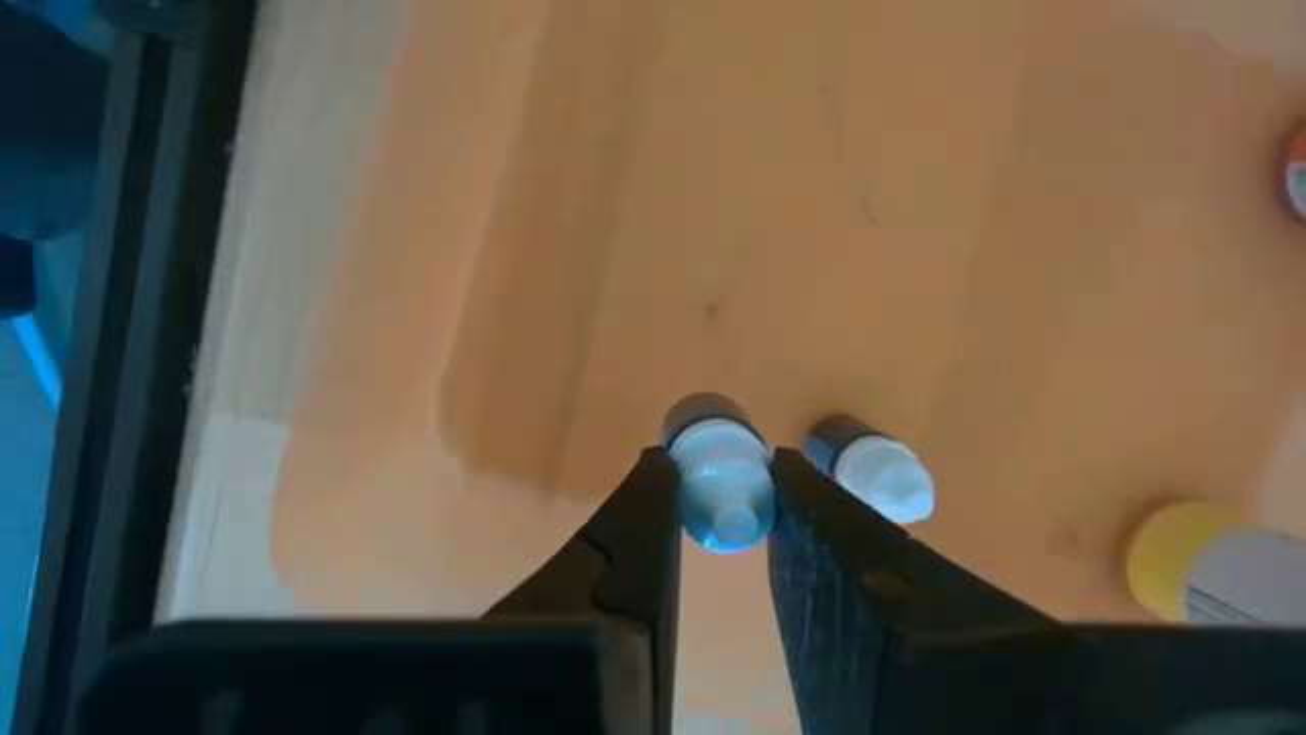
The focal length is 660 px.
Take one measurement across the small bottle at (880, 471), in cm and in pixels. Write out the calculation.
Actual span ≈ 3.7 cm
Opposite edges: (813, 429), (934, 506)
Apparent span = √((934 - 813)² + (506 - 429)²) = 143 px
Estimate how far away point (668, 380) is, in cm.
17.4
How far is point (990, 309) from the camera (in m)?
0.179
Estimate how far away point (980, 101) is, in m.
0.171
